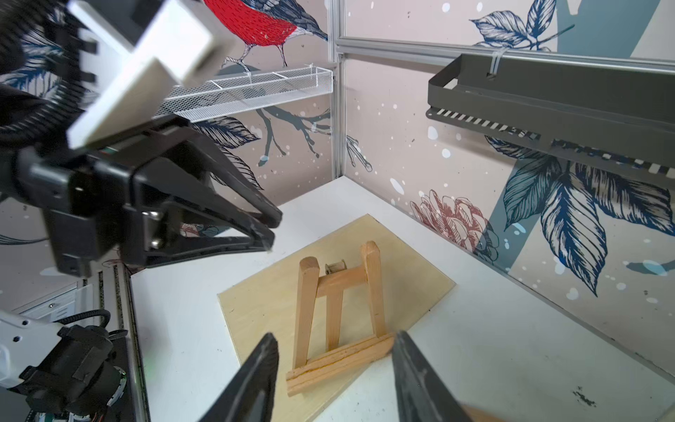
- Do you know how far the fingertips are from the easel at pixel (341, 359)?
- 14.0 inches
